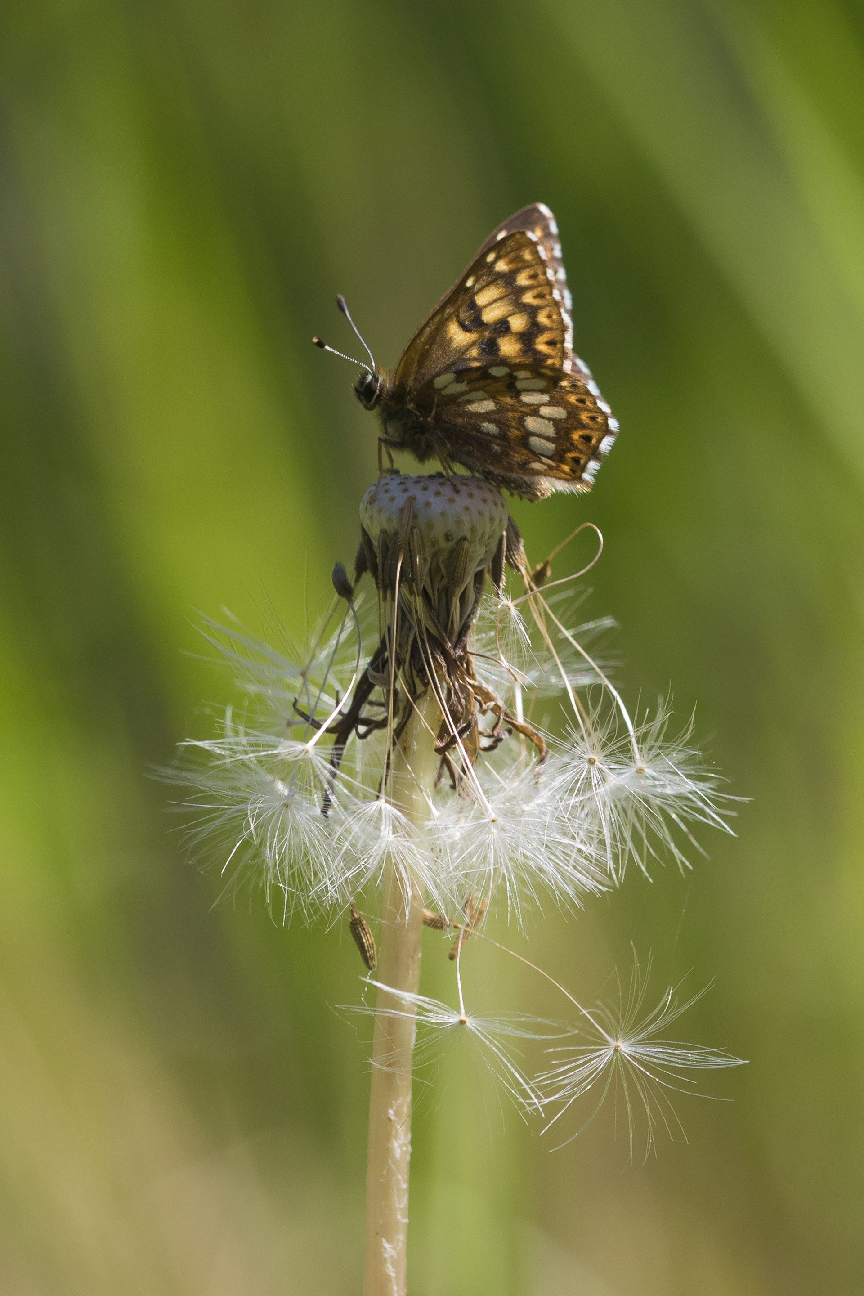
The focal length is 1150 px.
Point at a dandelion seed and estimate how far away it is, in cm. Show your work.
Location: (630, 1063)
Opposite edges: (544, 1096), (723, 1050)
Apparent size = sqrt((723 - 544)^2 + (1096 - 1050)^2) = 185 px
Real size: about 1.3 cm
Distance from the camera = focal length * real size / apparent size = 1150 * 1.3 / 185 = 8.1 cm
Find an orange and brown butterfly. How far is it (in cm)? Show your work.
Location: (498, 374)
Opposite edges: (498, 485), (505, 221)
Apparent size = sqrt((505 - 498)^2 + (485 - 221)^2) = 264 px
Real size: about 1.5 cm
Distance from the camera = focal length * real size / apparent size = 1150 * 1.5 / 264 = 6.5 cm
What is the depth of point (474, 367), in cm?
6.6
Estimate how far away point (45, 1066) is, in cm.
11.2
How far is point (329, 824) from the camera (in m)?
0.075
